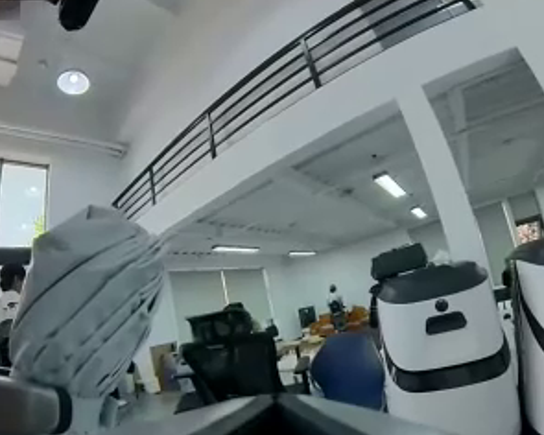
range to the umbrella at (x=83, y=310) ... 0.12 metres
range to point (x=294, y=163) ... 2.85 metres
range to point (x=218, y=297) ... 6.57 metres
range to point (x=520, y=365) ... 0.89 metres
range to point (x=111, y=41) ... 3.83 metres
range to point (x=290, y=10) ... 3.00 metres
